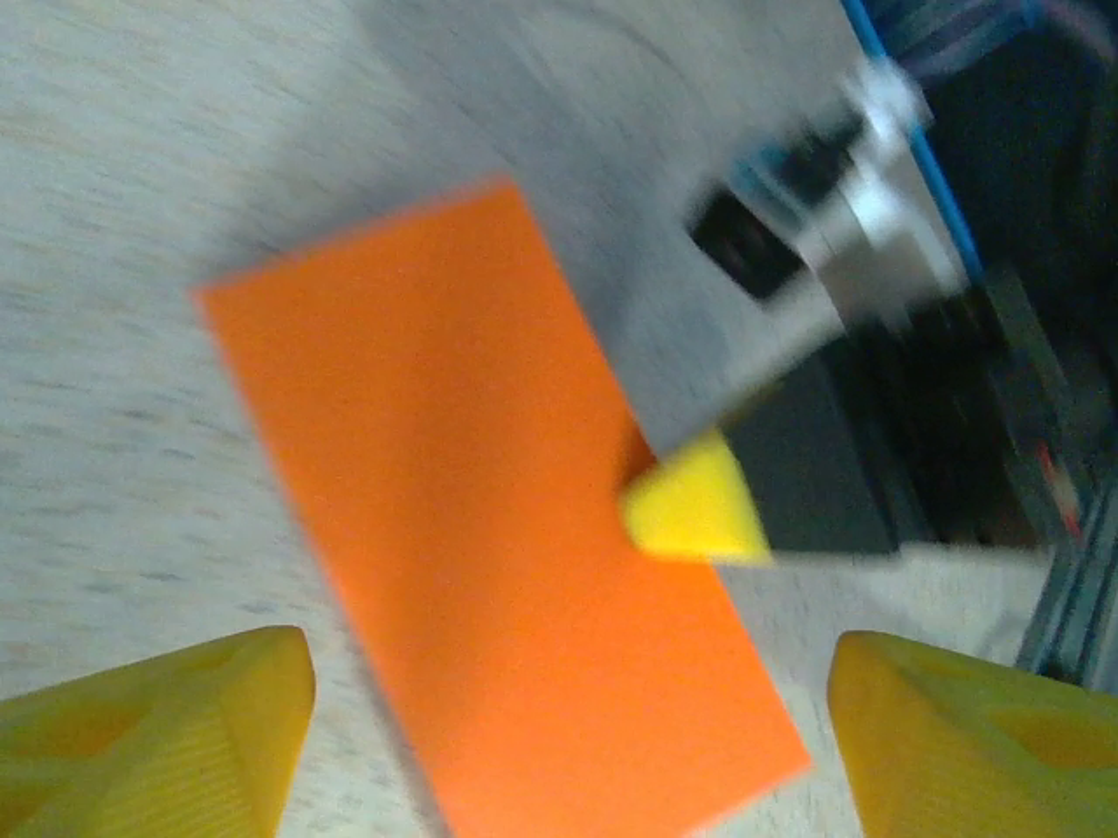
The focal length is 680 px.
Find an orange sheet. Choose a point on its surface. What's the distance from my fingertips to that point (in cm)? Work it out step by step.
Where the fingertips would meet: at (568, 667), depth ≈ 9.3 cm
Orange sheet: at (580, 690), depth ≈ 18.0 cm
Ahead = object depth - fingertip depth = 18.0 - 9.3 = 8.7 cm
Right of the fingertips ≈ 0.5 cm
Down from the fingertips ≈ 3.8 cm
Total distance = sqrt(ahead^2 + right^2 + down^2) = sqrt(8.7^2 + 0.5^2 + 3.8^2) = 9.5 cm
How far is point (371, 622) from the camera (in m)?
0.175
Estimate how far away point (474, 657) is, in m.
0.178
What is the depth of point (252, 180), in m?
0.196
